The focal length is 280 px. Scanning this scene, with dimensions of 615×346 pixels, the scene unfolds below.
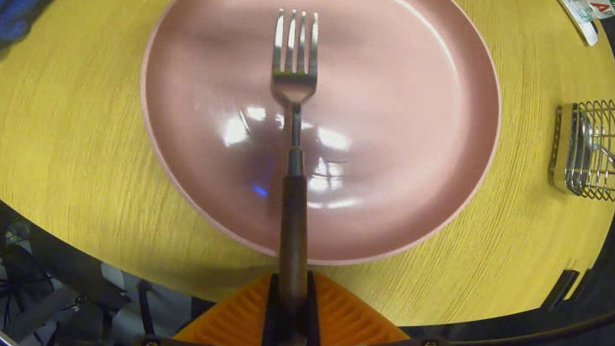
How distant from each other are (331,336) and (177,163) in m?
0.111

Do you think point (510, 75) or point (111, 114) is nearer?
point (111, 114)

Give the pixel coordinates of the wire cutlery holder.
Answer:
[596,151]

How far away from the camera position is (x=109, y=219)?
0.138 m

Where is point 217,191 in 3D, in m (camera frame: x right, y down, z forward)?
(-0.046, 0.011, 0.137)

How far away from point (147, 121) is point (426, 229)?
0.160 metres

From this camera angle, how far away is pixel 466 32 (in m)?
0.143

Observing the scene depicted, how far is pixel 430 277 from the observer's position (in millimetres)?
189

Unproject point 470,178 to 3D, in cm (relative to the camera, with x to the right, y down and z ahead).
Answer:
(10.3, 0.5, 15.4)

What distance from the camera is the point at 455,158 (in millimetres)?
162

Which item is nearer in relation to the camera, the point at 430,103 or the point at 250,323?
the point at 250,323

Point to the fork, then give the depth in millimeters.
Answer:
[296,109], 139 millimeters

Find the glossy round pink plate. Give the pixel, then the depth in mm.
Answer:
(424, 65), 158 mm

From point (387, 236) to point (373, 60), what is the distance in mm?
121

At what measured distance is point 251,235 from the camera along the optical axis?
131 mm

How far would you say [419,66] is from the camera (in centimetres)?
15.7

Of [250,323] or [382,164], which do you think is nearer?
[250,323]

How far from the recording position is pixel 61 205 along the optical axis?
0.129 m

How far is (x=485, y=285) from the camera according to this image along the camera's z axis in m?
0.207

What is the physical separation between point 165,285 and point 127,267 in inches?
1.14
